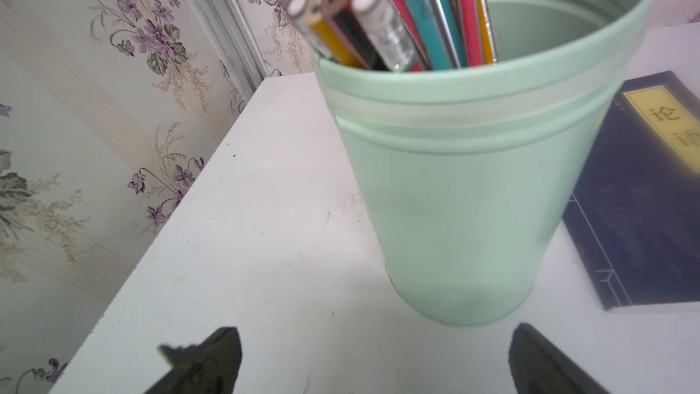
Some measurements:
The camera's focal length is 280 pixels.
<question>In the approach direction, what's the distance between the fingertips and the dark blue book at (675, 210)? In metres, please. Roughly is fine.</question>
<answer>0.09</answer>
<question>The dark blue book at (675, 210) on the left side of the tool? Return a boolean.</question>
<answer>false</answer>
